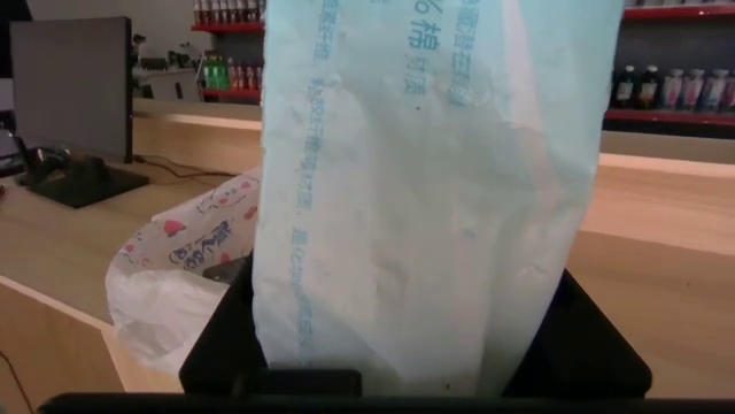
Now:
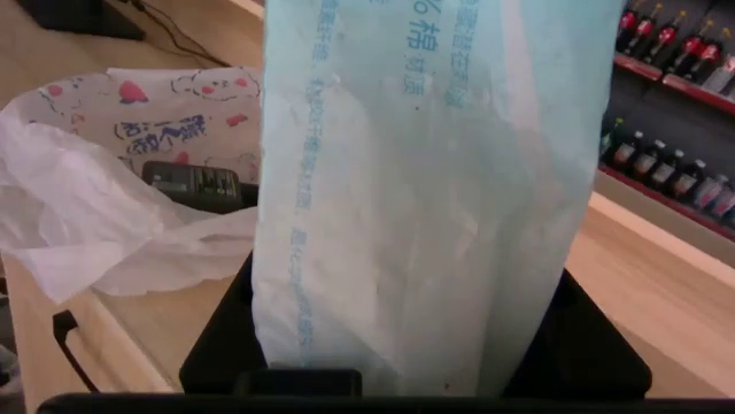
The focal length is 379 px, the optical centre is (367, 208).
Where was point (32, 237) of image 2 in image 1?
[159, 349]
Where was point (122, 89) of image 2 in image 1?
[166, 227]
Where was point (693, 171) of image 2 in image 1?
[651, 80]
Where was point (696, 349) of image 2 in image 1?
[684, 230]
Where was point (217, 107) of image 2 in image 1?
[234, 209]
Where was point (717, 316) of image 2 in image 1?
[683, 198]
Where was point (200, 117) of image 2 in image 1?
[225, 223]
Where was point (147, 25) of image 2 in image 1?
[147, 171]
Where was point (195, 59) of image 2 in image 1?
[196, 179]
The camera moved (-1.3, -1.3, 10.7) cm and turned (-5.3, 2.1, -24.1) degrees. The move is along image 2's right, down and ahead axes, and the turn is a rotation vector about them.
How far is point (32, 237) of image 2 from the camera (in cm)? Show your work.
Match in image 1: (159, 349)
Lens distortion: small
Corrected for the turn = (159, 349) rotated by (5.3, -2.1, 24.1) degrees = (112, 215)
Shift in x = 112 - 32 = 80 px
Pixels from centre = 112 - 367 = -255 px
Depth = (focal length * move right - pixels from centre * move ahead) / shift = (379 * (-1.3) - (-255) * 10.7) / 80 = (-492.7 - (-2728.5)) / 80 = 2235.8 / 80 = 27.9 cm
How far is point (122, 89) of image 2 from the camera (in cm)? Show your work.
Match in image 1: (166, 227)
Lens distortion: small
Corrected for the turn = (166, 227) rotated by (5.3, -2.1, 24.1) degrees = (164, 104)
Shift in x = 164 - 122 = 42 px
Pixels from centre = 164 - 367 = -203 px
Depth = (focal length * move right - pixels from centre * move ahead) / shift = (379 * (-1.3) - (-203) * 10.7) / 42 = (-492.7 - (-2172.1)) / 42 = 1679.4 / 42 = 40.0 cm
